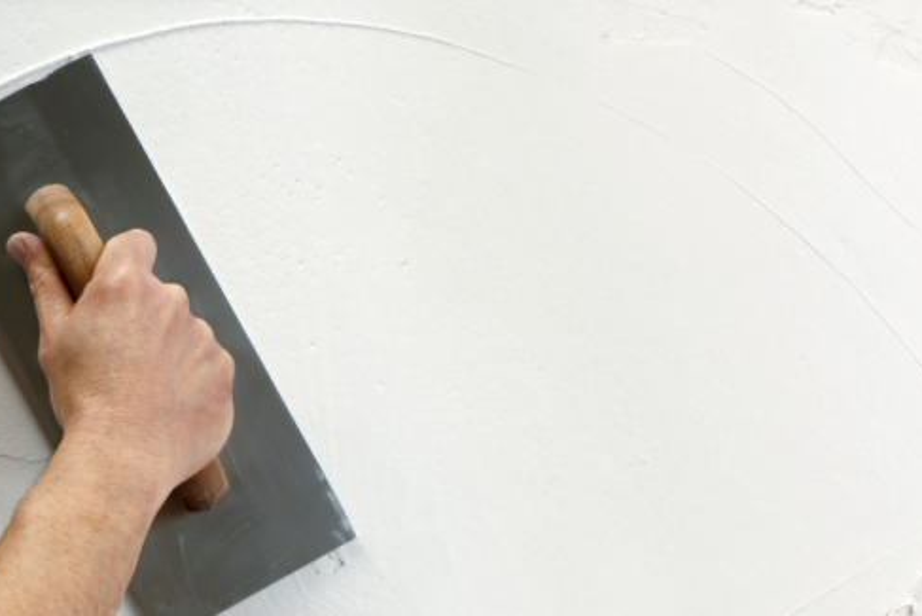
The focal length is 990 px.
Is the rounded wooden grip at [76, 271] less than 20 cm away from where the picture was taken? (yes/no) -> no
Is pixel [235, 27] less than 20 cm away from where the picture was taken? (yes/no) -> no
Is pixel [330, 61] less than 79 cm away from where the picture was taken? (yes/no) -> yes
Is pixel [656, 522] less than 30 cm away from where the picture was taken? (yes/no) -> no
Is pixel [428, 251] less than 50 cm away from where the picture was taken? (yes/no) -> yes
